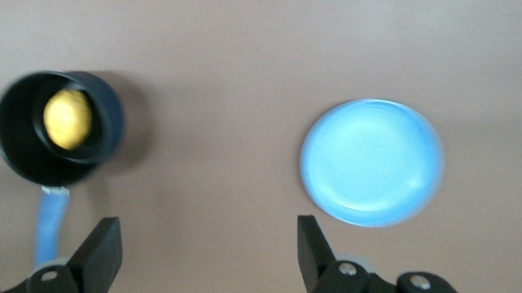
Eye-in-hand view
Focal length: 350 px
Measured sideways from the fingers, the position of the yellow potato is 0.230 m left.
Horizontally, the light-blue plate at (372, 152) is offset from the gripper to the right.
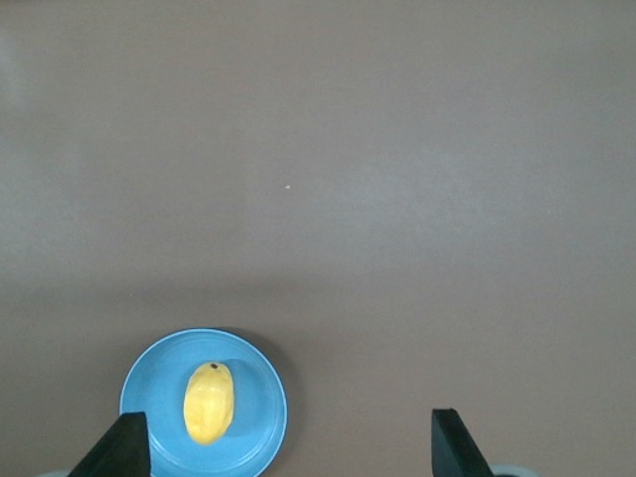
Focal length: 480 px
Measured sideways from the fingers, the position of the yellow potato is 0.108 m left.
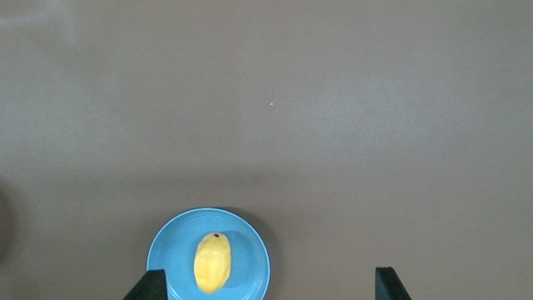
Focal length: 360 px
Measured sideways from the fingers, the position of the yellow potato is 0.107 m left.
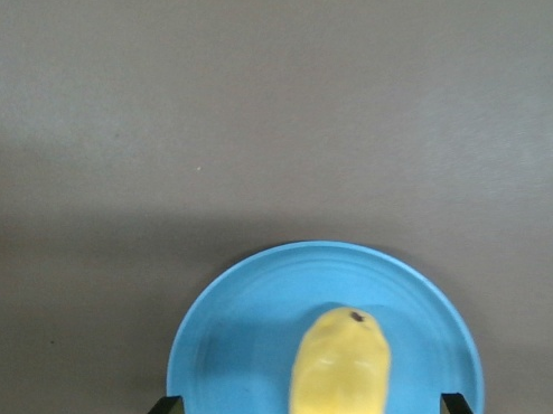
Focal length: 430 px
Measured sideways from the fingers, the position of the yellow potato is 0.011 m right.
